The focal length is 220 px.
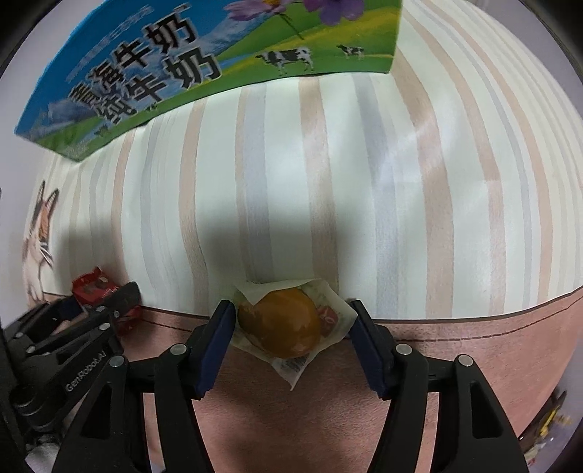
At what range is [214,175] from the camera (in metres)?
0.126

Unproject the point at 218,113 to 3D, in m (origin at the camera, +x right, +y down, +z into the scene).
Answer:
(-0.048, -0.089, 0.127)

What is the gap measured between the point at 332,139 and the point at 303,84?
47mm

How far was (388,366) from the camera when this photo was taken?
6.8 cm

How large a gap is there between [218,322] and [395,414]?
8.2cm

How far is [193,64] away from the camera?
3.86 inches

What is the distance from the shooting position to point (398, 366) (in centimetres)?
6.7

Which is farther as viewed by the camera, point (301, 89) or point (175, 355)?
point (301, 89)

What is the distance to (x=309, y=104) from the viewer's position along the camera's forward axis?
11.7cm

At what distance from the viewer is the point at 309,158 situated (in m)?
0.117

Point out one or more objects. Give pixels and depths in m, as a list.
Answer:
- wrapped bun (288, 322): 0.099 m

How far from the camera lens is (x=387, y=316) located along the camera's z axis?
0.373 ft

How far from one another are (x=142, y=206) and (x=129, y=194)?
20 millimetres

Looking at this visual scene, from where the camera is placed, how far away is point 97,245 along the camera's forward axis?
0.144m

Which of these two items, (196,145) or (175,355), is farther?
(196,145)

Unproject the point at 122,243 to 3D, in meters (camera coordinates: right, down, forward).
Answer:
(-0.132, -0.001, 0.143)

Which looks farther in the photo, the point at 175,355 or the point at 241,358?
the point at 241,358

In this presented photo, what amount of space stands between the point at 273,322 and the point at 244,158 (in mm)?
92
